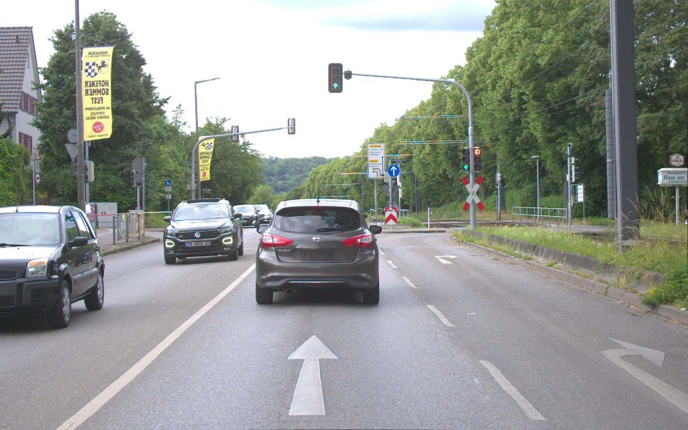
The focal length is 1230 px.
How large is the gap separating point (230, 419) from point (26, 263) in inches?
290

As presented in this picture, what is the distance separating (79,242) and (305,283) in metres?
3.05

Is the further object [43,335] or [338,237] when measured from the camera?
[338,237]

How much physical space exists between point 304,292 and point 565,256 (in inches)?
418

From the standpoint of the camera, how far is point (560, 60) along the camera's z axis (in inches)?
2704

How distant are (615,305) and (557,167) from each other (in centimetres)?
6051

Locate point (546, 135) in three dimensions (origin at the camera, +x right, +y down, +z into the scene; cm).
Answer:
(1230, -448, 7366)

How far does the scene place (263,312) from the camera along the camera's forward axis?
648 inches

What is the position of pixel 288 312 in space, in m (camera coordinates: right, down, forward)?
(-0.72, 1.37, 16.60)

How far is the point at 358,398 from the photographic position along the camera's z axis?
9.15m

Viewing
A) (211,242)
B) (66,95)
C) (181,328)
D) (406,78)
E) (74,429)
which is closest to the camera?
(74,429)

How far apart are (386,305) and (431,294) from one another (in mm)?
2348

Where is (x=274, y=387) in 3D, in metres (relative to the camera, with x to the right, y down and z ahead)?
(-0.53, 1.40, 9.76)

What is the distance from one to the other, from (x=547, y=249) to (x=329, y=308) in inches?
504

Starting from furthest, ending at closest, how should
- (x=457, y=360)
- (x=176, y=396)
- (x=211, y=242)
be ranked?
(x=211, y=242)
(x=457, y=360)
(x=176, y=396)

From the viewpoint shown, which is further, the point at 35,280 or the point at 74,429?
the point at 35,280

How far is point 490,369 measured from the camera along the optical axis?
1078cm

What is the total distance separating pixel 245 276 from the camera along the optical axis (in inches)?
940

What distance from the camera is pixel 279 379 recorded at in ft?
33.8

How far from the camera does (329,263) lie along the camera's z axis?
54.7 ft

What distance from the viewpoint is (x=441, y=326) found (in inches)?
570

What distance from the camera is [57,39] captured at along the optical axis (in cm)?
7084

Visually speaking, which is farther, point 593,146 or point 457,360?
point 593,146
